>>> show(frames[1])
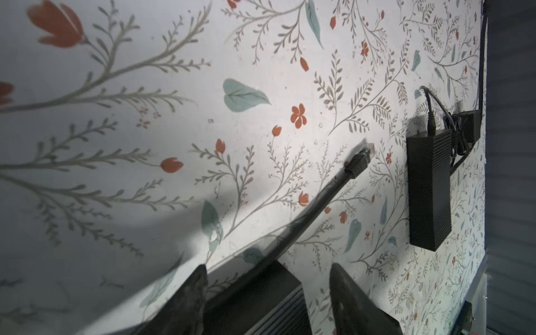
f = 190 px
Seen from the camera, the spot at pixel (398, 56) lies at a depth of 0.219m.
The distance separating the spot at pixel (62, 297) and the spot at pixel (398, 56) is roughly 0.325m.
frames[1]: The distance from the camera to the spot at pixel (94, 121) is 0.081m.
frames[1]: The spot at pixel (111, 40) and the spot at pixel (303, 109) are 0.115m apart.
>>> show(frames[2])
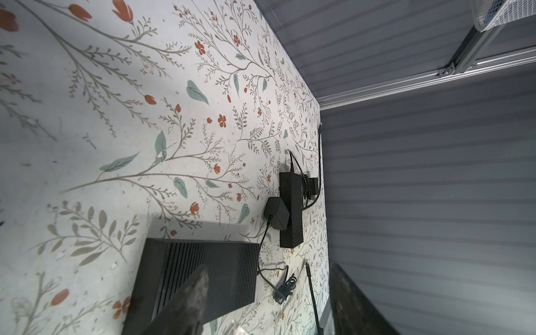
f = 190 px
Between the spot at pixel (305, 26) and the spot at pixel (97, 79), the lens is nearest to the spot at pixel (97, 79).
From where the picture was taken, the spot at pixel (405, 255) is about 0.658m away.
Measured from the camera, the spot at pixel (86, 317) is 0.120m away.
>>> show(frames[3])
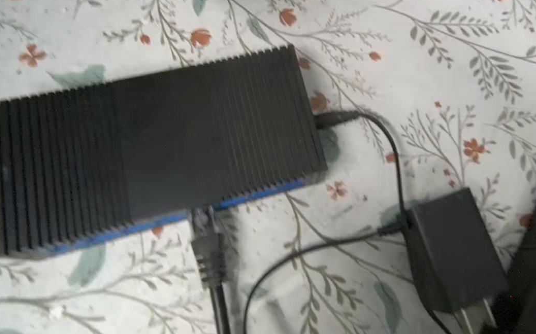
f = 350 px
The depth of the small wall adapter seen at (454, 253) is 0.152m.
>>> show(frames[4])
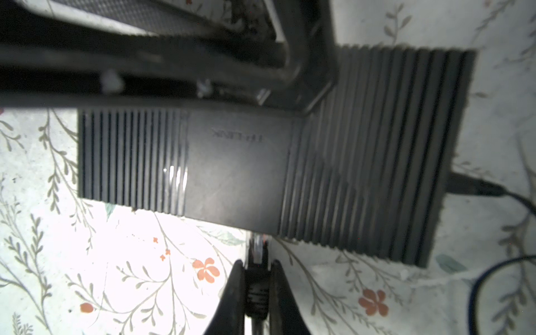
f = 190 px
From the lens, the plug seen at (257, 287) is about 0.081m away.
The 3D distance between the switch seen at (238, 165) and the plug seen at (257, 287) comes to 0.051m.
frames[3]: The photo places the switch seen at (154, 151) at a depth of 0.169m.
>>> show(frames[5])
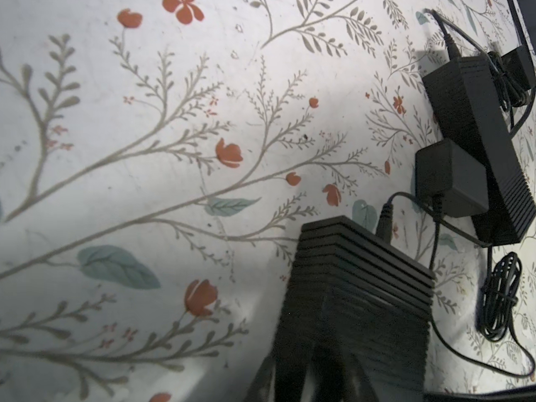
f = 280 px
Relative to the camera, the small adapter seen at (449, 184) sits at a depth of 0.157m.
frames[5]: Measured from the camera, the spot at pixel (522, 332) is 0.215m away.
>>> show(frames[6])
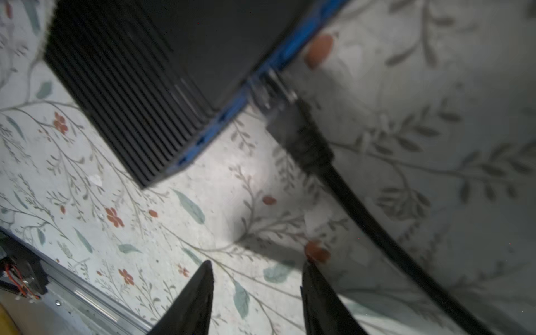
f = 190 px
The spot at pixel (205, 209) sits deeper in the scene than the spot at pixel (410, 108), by 0.048m.
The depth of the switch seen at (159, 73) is 0.059m.
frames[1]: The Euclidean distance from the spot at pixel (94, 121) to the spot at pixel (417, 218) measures 0.331m.
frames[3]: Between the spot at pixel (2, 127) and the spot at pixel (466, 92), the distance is 0.241m.
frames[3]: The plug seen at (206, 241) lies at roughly 0.166m from the camera.
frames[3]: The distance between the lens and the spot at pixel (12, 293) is 0.182m.
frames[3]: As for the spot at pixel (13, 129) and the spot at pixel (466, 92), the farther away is the spot at pixel (466, 92).
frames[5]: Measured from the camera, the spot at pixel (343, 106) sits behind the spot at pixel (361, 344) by 0.063m.
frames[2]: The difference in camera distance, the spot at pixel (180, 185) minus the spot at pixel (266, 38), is -0.195m.
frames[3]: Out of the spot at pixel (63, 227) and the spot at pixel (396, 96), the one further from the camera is the spot at pixel (396, 96).
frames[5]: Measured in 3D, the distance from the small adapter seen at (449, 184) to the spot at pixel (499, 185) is 0.072m.
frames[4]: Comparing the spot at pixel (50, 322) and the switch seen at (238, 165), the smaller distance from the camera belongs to the switch seen at (238, 165).
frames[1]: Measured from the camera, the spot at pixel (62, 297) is 0.079m away.
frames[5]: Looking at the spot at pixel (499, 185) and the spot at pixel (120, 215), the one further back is the spot at pixel (499, 185).
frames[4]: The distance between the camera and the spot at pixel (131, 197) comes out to 0.078m.
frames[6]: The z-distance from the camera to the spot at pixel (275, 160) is 0.083m.
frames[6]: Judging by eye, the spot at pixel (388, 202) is 0.071m from the camera.
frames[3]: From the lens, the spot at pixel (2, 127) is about 0.174m away.
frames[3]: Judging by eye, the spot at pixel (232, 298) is 0.177m from the camera.
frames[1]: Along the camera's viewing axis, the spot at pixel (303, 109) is 0.145m out.
